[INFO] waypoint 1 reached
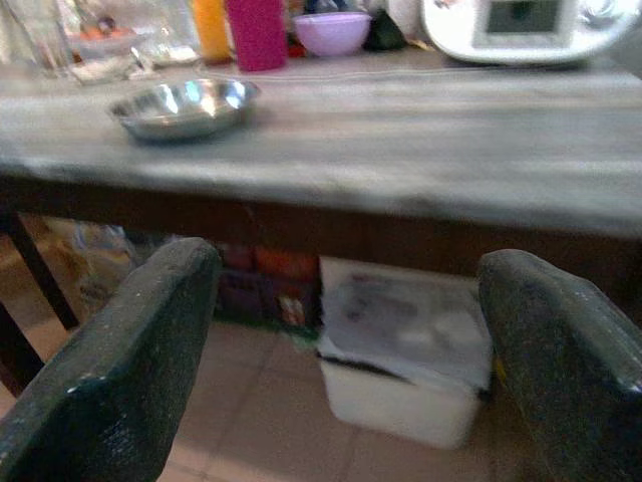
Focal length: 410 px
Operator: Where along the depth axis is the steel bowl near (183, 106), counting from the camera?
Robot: around 47.8 centimeters
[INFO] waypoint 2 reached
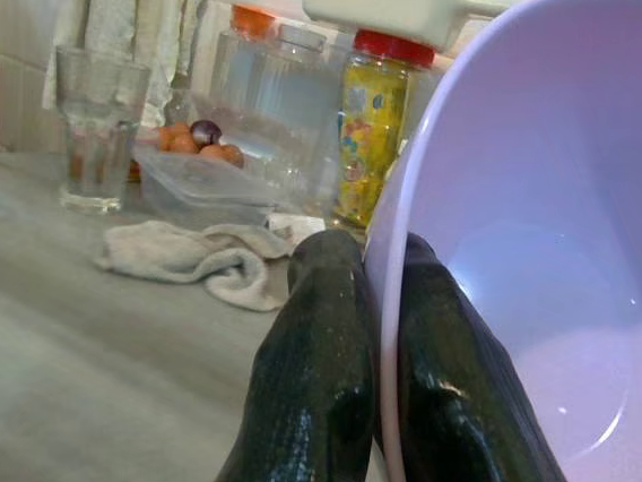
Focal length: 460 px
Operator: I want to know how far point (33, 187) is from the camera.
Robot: around 46.5 centimeters
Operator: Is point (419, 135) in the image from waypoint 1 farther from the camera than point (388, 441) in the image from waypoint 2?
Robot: yep
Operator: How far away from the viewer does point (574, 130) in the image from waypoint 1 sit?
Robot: around 36.0 centimeters
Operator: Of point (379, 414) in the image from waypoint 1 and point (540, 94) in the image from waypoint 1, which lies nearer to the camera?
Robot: point (540, 94) in the image from waypoint 1
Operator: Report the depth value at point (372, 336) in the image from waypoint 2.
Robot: around 6.5 centimeters
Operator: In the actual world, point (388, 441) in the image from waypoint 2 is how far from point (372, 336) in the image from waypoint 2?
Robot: around 1.5 centimeters
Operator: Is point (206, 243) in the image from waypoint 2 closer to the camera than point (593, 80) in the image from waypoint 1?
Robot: yep
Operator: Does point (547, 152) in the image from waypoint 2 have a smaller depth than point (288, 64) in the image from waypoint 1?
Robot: yep
